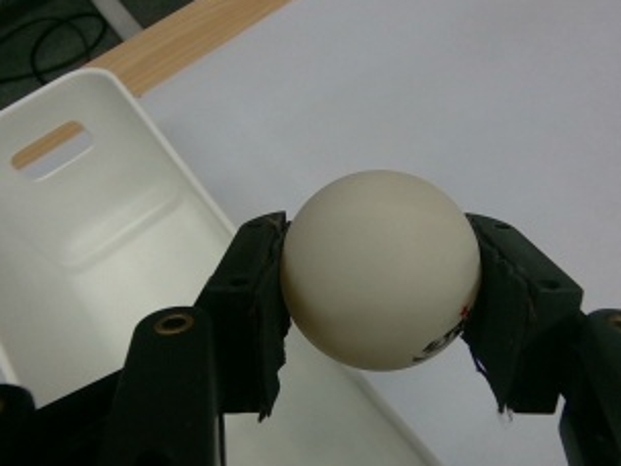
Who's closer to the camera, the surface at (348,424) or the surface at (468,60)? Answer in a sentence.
I'd say the surface at (348,424).
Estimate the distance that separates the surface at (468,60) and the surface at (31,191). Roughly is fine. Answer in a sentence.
My estimate is 0.30 metres.
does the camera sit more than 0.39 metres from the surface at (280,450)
No
